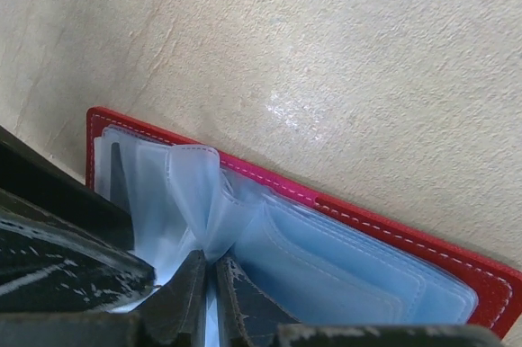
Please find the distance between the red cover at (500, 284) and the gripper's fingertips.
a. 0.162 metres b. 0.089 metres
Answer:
b. 0.089 metres
